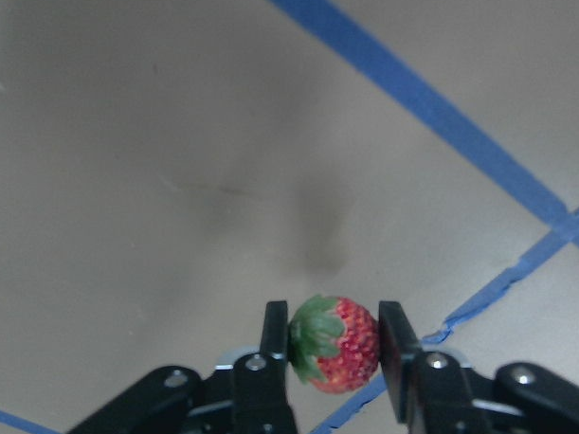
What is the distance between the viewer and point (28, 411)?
0.711 feet

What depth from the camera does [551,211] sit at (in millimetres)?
150

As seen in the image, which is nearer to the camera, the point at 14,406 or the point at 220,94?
the point at 220,94

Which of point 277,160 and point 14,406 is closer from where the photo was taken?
point 277,160

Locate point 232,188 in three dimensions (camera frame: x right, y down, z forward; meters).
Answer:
(-0.019, -0.010, 0.148)

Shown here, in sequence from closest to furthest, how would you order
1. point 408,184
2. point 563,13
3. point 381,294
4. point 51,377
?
point 563,13 < point 408,184 < point 381,294 < point 51,377

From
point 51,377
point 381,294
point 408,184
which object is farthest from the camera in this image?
point 51,377

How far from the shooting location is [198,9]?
0.119 m

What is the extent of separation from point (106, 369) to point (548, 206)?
0.191 m

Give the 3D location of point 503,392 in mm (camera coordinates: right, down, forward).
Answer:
(49, 40, 100)

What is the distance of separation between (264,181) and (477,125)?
69mm

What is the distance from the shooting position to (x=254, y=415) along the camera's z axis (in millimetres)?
84

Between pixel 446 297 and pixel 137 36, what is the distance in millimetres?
140

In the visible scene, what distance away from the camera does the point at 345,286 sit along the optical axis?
0.170m

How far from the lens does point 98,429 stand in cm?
8.9

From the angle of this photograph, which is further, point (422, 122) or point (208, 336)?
point (208, 336)

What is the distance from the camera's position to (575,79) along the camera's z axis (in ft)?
0.413

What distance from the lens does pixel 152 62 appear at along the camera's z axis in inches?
4.99

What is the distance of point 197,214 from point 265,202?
0.95 inches

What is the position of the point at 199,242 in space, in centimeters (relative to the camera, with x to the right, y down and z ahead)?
(-3.2, 0.9, 16.0)

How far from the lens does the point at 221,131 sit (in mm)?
137

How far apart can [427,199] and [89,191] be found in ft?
0.372

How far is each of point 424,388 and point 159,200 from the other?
0.101m
